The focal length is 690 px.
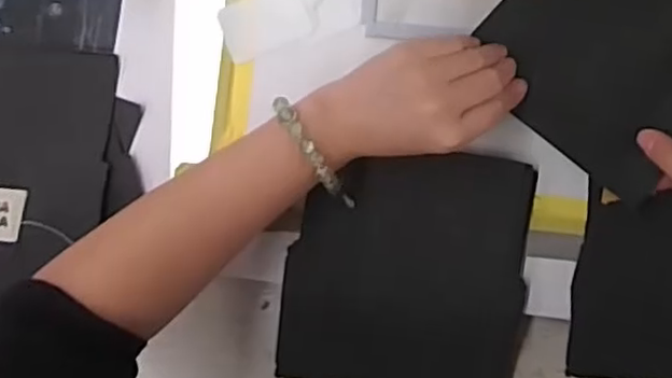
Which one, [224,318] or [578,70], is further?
[224,318]

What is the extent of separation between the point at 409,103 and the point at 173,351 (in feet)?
0.756

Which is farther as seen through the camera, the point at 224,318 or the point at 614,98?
the point at 224,318

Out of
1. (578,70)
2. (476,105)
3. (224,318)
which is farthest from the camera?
(224,318)

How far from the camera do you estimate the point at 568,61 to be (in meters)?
0.444

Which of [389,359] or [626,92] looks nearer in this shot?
[626,92]

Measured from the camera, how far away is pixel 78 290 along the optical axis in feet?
1.252

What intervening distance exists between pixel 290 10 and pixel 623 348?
31.9cm

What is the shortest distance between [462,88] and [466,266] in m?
0.128

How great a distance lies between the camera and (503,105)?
42.1 cm

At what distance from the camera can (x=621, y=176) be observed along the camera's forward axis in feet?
1.427

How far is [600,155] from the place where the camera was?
0.441 m

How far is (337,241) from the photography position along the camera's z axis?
0.461 metres

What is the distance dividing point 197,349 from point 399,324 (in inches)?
5.33

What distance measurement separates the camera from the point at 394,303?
46.8 centimetres

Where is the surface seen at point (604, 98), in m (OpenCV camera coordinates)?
(0.177, -0.059, 0.437)

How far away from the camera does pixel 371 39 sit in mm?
471

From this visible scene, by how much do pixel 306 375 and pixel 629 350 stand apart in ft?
0.707

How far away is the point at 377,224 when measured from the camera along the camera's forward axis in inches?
18.11

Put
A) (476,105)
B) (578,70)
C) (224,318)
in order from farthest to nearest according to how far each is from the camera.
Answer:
(224,318)
(578,70)
(476,105)

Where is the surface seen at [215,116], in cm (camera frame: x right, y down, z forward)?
(-8.1, -5.0, 48.3)

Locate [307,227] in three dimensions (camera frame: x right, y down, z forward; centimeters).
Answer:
(-1.8, 2.5, 46.0)

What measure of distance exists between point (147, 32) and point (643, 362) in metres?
0.405
